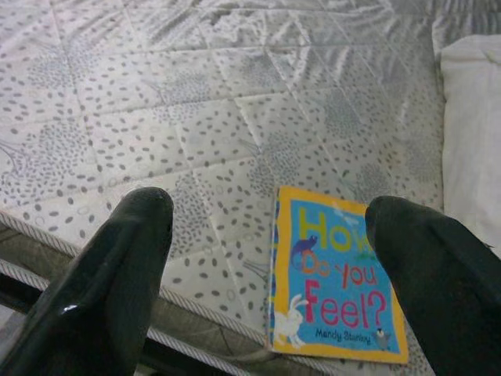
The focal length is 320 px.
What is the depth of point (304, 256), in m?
0.37
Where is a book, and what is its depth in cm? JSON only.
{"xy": [334, 307], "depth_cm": 35.5}
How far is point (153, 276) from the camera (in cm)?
8.4
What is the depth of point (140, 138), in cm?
39.1
